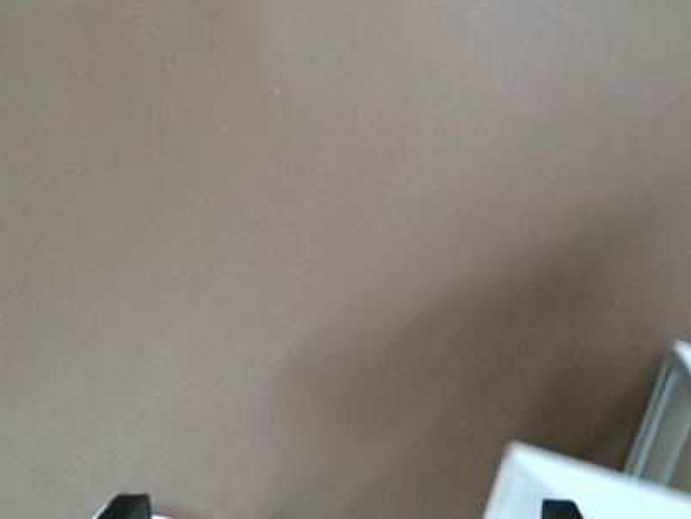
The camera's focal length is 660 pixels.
Operator: how far away is point <88, 280> from the camera in this shot
Round it.
Robot: 0.56 metres
Operator: What's the depth to point <139, 235>? Round it.
Robot: 0.54 metres
Operator: How far is point <661, 266> from me, looking through this camera? Round it.
Robot: 0.44 metres
Operator: how far point <190, 341> from point <88, 280>
Round it.
Robot: 0.10 metres
Operator: In terms of distance from the camera, does point <190, 341> exceed point <690, 4>? Reply YES or NO.
Robot: YES
